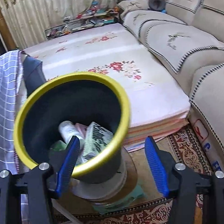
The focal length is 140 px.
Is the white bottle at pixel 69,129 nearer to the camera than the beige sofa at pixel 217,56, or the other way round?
Of the two, the beige sofa at pixel 217,56 and the white bottle at pixel 69,129, the one nearest the camera is the white bottle.

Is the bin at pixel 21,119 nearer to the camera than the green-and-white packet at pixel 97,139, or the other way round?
Of the two, the green-and-white packet at pixel 97,139 and the bin at pixel 21,119, the one nearest the camera is the bin.

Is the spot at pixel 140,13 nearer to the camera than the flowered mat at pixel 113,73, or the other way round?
Of the two, the flowered mat at pixel 113,73 and the spot at pixel 140,13, the one nearest the camera is the flowered mat at pixel 113,73.

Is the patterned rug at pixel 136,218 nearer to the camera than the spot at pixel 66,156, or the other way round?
Of the two, the spot at pixel 66,156 and the patterned rug at pixel 136,218, the one nearest the camera is the spot at pixel 66,156.

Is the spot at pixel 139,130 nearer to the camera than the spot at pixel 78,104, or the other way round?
Of the two, the spot at pixel 78,104 and the spot at pixel 139,130, the one nearest the camera is the spot at pixel 78,104.

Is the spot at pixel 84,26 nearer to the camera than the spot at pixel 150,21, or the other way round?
Of the two, the spot at pixel 150,21 and the spot at pixel 84,26, the one nearest the camera is the spot at pixel 150,21.

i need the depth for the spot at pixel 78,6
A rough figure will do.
From the viewpoint of this photo, the spot at pixel 78,6 is 2027 millimetres away.

